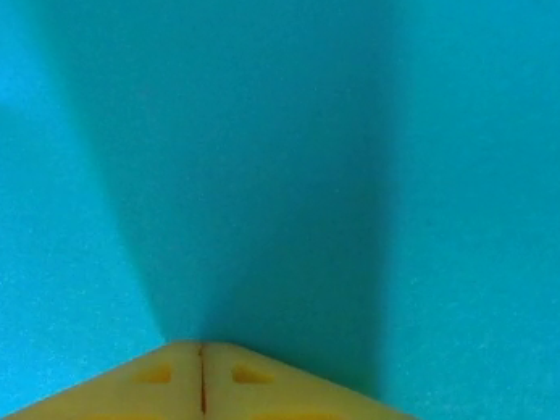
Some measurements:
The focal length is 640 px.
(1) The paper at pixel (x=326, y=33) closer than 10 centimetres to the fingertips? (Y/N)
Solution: Y.
